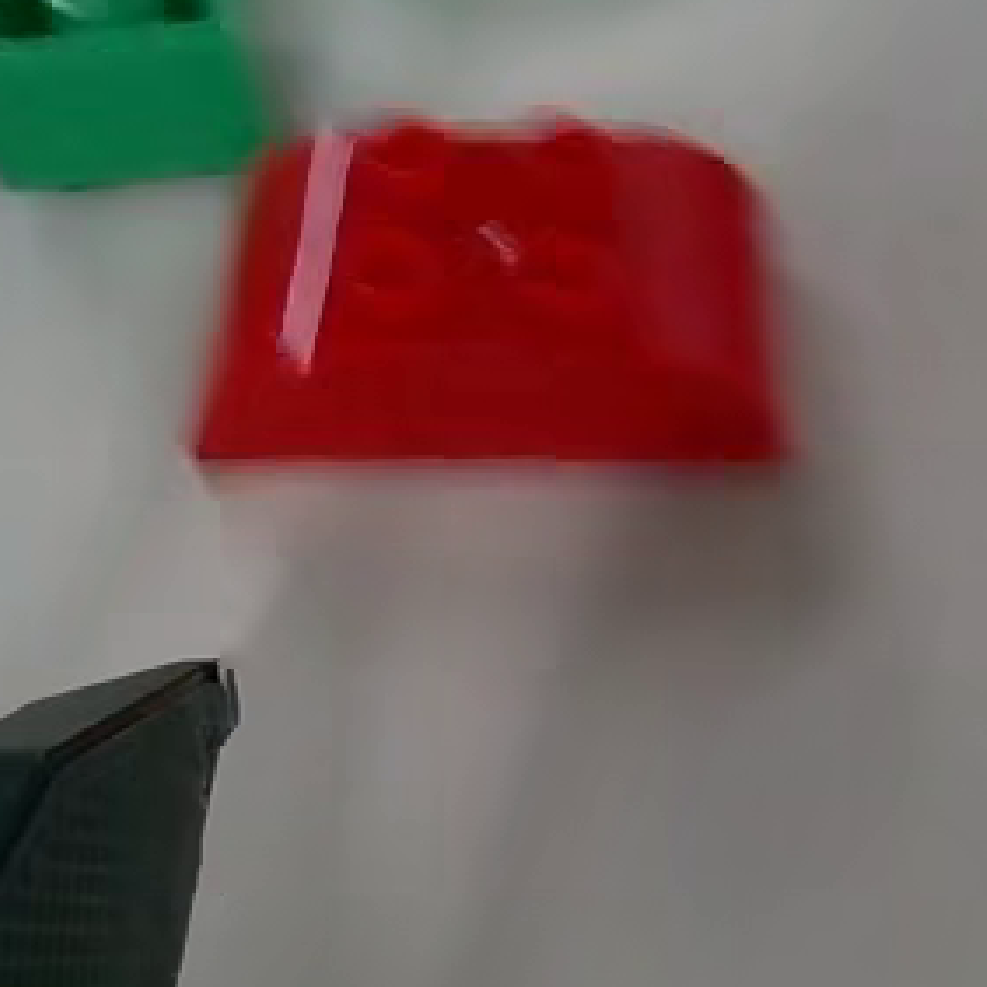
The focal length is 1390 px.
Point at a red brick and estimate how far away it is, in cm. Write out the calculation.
Pixel: (495, 292)
Endpoints: (229, 294), (768, 294)
Span in pixels = 768 - 229 = 539 px
Physical span ≈ 5.6 cm
Depth = focal length * physical span / span in pixels = 1390 * 5.6 / 539 = 14.4 cm
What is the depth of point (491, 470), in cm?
15.0
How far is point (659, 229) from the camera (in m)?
0.14
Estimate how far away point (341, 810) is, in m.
0.13
